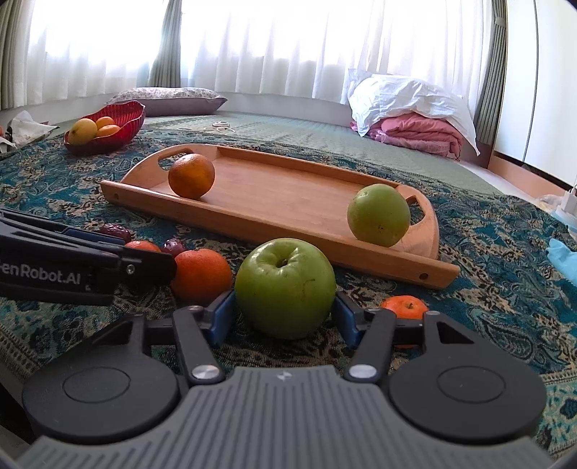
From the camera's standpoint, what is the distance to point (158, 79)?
147.0cm

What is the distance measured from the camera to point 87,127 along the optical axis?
43.6cm

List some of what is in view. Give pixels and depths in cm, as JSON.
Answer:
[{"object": "big green apple", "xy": [285, 287], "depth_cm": 11.1}, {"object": "patterned cloth", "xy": [487, 252], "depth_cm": 28.1}]

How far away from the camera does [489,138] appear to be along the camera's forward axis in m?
1.282

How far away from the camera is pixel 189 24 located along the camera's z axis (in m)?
1.416

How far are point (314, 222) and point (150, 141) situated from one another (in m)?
0.496

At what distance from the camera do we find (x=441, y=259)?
24.4 cm

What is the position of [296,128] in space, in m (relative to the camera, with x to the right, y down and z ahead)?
(0.054, -0.468, 1.178)

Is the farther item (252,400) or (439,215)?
(439,215)

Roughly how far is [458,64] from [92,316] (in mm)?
2059

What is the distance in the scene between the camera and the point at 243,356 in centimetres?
13.1

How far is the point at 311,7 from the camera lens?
50.65 inches

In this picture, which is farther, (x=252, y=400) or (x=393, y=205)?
(x=393, y=205)

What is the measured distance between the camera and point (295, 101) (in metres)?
1.627

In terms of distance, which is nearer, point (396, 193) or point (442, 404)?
point (442, 404)

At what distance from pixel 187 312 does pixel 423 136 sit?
140.8 cm

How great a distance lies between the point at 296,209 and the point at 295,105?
1556 millimetres

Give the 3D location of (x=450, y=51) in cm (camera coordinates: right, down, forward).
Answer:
(109.8, -118.7, 123.1)
